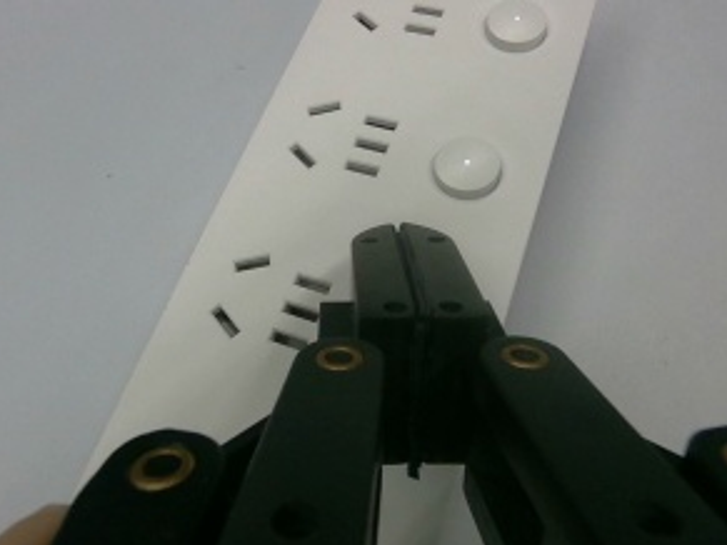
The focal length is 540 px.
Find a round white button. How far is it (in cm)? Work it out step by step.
Location: (468, 163)
Opposite edges: (433, 168), (500, 168)
Apparent size = 500 - 433 = 67 px
Physical size ~ 1.4 cm
Distance from the camera = focal length * physical size / apparent size = 540 * 1.4 / 67 = 11.3 cm
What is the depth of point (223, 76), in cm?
17.7
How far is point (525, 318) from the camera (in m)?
0.134
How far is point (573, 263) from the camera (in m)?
0.139
